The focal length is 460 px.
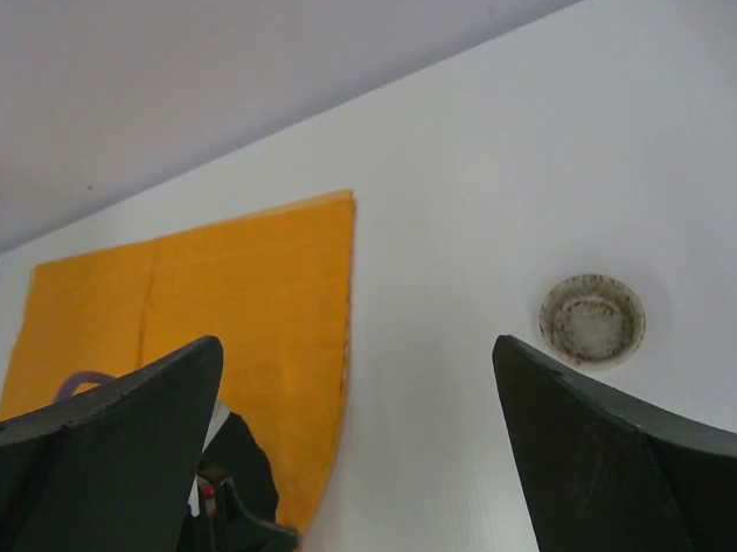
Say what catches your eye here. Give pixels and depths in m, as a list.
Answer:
- cup (590, 319): 0.367 m
- mat (229, 299): 0.536 m

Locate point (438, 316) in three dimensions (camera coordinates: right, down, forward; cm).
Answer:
(6.5, 3.8, 42.7)

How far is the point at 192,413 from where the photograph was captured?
0.401ft

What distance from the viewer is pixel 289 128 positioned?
593mm

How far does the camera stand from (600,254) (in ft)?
1.27

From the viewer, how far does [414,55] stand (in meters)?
0.51

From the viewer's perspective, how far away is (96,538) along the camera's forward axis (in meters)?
0.08

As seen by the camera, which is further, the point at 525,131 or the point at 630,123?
the point at 525,131

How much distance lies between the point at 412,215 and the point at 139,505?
0.41 metres

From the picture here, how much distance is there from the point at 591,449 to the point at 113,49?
1.820ft

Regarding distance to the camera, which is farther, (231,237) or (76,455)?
(231,237)

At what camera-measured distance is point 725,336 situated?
0.33 metres

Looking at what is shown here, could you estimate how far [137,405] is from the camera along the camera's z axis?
9.2cm

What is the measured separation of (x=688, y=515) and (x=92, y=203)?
814mm

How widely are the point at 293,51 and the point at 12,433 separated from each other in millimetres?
501

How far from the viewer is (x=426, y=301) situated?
437mm

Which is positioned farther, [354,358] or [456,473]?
[354,358]

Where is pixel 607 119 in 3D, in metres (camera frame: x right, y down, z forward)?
(0.223, -0.146, 0.424)
